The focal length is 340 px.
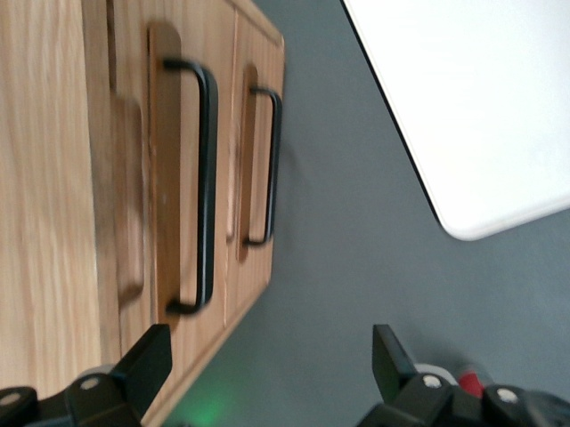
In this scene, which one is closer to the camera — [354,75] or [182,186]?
[182,186]

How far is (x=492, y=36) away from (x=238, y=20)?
0.294 meters

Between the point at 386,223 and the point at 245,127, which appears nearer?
the point at 245,127

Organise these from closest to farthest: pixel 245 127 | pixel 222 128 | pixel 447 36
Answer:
pixel 222 128 → pixel 245 127 → pixel 447 36

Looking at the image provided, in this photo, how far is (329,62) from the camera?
44.7cm

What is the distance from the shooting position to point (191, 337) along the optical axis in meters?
0.296

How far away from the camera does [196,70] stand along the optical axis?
19.9 centimetres

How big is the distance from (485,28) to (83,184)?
0.446 m

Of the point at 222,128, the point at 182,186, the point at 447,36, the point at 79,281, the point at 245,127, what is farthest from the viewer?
the point at 447,36

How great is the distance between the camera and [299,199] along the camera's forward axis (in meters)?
0.497

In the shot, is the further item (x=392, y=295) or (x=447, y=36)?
(x=392, y=295)

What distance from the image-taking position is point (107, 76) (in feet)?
0.546

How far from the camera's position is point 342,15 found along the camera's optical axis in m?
0.431

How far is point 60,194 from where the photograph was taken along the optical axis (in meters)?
0.172

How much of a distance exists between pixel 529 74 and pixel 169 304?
1.481ft

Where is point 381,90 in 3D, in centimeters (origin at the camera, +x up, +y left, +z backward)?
(15.8, -11.8, -43.6)

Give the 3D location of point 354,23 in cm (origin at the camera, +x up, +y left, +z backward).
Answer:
(23.9, -8.2, -42.7)

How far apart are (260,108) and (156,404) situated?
0.980 feet

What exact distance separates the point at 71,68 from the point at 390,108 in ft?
1.214

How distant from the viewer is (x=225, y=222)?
34.3cm

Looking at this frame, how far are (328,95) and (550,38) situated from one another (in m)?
0.254

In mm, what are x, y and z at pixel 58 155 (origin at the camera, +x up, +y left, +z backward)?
(29, 114, -167)

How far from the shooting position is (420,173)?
44.4 centimetres
